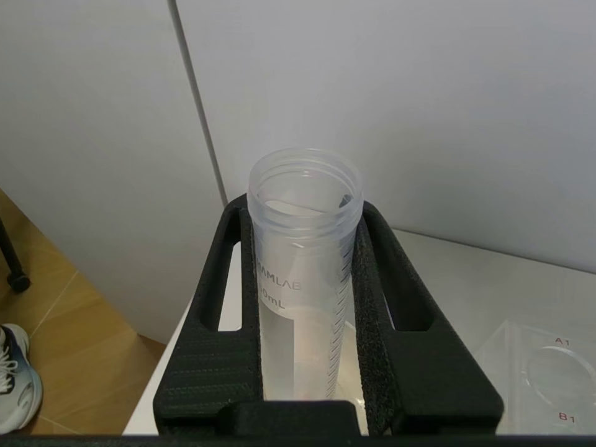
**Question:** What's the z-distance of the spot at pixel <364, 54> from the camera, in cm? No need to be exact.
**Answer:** 24 cm

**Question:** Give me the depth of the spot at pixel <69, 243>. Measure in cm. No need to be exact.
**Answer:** 73 cm

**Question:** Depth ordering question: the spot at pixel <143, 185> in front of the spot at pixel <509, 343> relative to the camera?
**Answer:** no

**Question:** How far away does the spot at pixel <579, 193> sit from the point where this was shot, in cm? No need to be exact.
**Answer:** 27 cm

